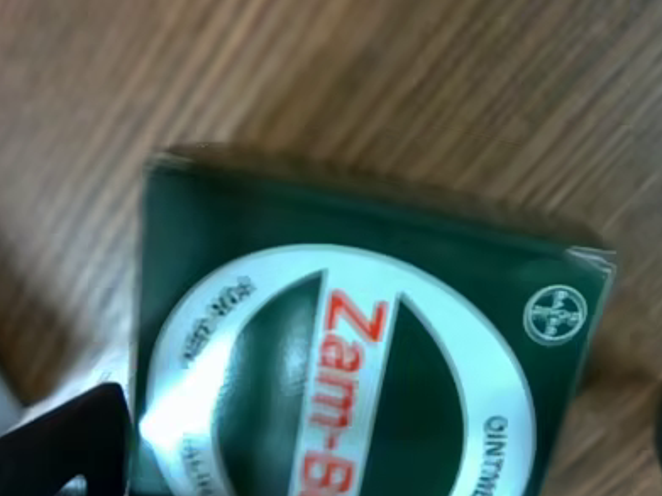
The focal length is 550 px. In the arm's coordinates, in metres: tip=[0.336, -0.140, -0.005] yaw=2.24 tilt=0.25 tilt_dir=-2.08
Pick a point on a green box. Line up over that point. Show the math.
Green box: pixel (361, 358)
Where the gripper would land: (406, 412)
Offset right in the image ≈ -0.004 m
Offset up in the image ≈ 0.019 m
Image right, in the arm's axes = (cos(yaw), sin(yaw)) = (cos(2.24), sin(2.24)) = (-0.620, 0.784)
Image up, in the arm's axes = (-sin(yaw), cos(yaw)) = (-0.784, -0.620)
Move = offset right × image right + offset up × image up = -0.004 × (-0.620, 0.784) + 0.019 × (-0.784, -0.620) = (-0.012, -0.015) m
New position = tip + move = (0.336, -0.140) + (-0.012, -0.015) = (0.324, -0.155) m
Length of the move = √((-0.012)² + (-0.015)²) = 0.019 m
Lined up before the move (within 0.02 m)? 0.019 < 0.02, so yes
